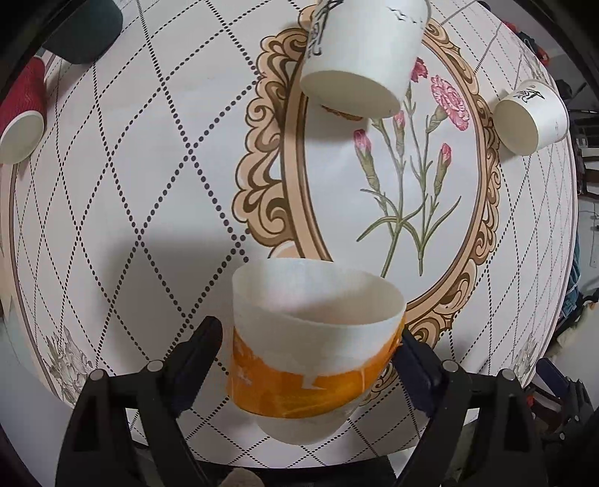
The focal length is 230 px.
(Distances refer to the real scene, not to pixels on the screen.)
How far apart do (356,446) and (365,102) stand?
11.84 inches

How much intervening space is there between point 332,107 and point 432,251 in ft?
0.385

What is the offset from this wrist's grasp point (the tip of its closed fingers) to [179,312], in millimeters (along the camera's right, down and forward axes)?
(-81, 4, 2)

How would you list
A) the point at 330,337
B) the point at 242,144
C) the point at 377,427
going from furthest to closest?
1. the point at 377,427
2. the point at 242,144
3. the point at 330,337

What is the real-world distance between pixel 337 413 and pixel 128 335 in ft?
0.516

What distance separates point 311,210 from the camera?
0.426 feet

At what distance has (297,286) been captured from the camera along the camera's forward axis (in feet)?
0.392

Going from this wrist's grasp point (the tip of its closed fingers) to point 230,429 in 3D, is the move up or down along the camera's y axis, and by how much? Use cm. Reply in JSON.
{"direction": "down", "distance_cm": 12.6}

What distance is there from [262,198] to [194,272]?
6.1cm

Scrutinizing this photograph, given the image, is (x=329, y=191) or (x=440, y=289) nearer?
(x=329, y=191)

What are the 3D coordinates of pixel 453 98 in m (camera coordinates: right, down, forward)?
(0.124, -0.127, 0.124)

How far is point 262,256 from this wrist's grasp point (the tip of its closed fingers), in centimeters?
4.0

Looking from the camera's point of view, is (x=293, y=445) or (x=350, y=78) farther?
(x=293, y=445)

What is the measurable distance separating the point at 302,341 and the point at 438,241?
0.130 meters

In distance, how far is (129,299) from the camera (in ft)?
0.416

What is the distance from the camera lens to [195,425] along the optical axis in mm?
153

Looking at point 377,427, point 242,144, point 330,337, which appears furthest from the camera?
point 377,427

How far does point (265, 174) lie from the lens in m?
0.123

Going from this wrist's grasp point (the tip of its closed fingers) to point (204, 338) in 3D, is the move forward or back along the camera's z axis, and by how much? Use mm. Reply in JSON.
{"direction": "back", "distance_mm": 42}

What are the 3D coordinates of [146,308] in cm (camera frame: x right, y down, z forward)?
(-10.7, 3.8, 13.0)

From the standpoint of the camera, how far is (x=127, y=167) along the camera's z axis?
0.111m

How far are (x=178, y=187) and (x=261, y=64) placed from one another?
0.095 metres

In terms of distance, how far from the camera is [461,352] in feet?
0.557

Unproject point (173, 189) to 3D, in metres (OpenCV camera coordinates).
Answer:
(-0.077, -0.038, 0.119)

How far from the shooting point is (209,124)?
0.373 feet

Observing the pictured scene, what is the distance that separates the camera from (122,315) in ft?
0.421

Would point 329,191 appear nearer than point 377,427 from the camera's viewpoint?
Yes
